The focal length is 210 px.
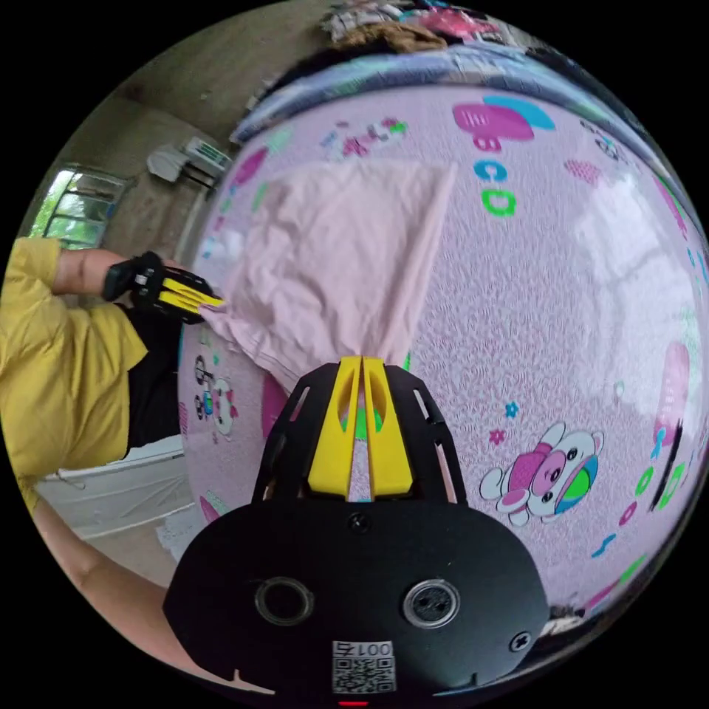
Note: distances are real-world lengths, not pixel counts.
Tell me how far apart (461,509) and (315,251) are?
9.64 inches

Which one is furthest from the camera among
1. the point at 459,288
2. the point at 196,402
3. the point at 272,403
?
the point at 196,402

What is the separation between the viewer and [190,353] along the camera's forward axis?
0.370m

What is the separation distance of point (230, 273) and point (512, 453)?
0.456 metres

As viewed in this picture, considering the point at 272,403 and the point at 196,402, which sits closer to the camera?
the point at 272,403

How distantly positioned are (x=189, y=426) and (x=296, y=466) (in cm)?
51.1

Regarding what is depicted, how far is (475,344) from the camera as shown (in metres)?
0.166

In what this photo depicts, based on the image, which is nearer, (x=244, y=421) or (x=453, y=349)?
(x=453, y=349)

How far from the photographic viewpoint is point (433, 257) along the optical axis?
0.180m

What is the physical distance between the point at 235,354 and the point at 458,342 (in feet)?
1.006

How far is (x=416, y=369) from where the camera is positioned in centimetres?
18.8

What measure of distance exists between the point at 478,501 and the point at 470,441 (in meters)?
0.070

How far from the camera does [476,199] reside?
0.522 feet

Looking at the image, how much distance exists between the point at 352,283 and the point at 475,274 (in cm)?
11.9

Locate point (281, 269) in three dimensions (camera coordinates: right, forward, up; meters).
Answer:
(-0.091, 0.230, 0.112)

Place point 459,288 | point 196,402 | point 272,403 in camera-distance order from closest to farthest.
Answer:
point 459,288, point 272,403, point 196,402

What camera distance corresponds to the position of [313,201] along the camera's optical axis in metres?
0.217

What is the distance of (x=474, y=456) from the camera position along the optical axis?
16.4 centimetres

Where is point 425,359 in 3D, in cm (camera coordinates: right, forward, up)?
(6.3, 18.4, 0.3)

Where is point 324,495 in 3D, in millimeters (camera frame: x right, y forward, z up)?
(-10, 58, -42)

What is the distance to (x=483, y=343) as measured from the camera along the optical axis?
163 mm

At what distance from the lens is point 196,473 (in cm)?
39.4

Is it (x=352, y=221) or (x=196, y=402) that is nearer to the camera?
(x=352, y=221)
